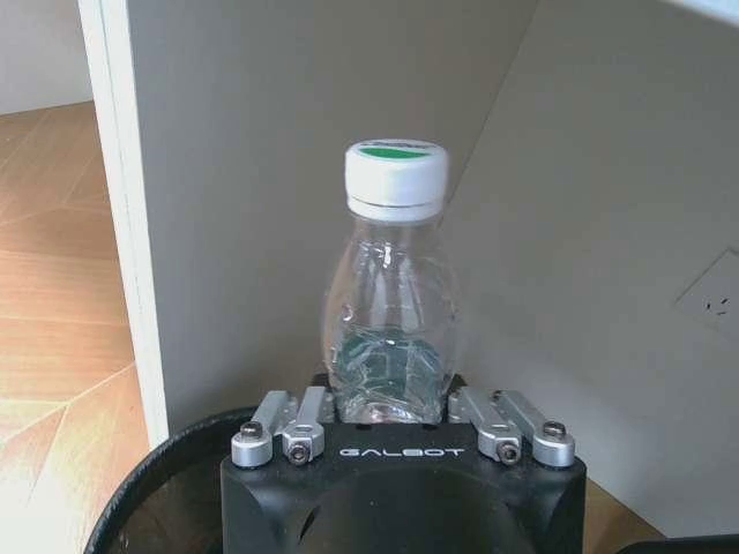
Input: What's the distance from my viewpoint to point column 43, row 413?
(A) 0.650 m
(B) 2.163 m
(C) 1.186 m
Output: A
